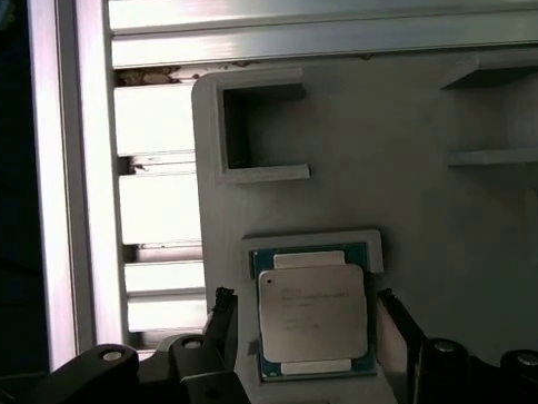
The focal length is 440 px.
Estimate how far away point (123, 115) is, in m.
0.20
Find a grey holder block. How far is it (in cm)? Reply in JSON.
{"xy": [512, 97], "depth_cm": 18.1}
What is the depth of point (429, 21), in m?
0.20
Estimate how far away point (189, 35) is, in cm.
19.9
